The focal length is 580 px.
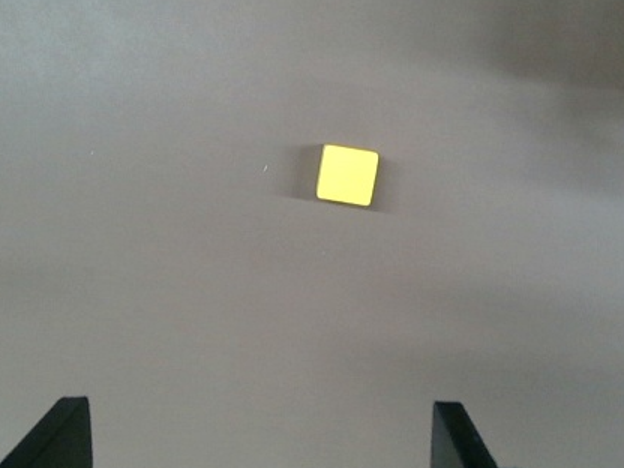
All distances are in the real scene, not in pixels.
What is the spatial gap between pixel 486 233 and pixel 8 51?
19.98 inches

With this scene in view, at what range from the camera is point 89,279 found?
595 mm

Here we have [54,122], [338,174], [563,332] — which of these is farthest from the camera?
[563,332]

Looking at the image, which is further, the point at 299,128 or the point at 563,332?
the point at 563,332

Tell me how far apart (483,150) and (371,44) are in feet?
0.50

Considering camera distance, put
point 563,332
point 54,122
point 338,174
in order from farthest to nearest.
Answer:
point 563,332, point 54,122, point 338,174

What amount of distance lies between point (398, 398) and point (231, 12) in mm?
427

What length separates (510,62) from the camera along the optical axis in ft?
1.84

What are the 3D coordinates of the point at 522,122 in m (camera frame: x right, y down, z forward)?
(0.208, -0.111, 0.570)

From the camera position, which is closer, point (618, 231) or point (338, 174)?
point (338, 174)

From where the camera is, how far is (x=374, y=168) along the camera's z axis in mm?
530

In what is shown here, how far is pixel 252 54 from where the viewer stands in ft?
1.82

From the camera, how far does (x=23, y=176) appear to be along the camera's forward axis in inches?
22.62

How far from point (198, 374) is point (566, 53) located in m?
0.49

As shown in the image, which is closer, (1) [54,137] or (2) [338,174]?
(2) [338,174]

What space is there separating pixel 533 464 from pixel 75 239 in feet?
1.76

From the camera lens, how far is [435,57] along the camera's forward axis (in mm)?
558

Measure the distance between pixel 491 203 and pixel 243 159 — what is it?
0.827 ft

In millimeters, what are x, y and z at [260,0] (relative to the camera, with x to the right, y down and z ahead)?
(-50, -225, 547)

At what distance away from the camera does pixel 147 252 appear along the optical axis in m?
0.59

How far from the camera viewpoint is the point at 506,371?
61.6 centimetres

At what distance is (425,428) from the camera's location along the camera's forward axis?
62.7 cm

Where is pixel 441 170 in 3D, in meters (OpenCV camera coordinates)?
(0.129, -0.064, 0.579)
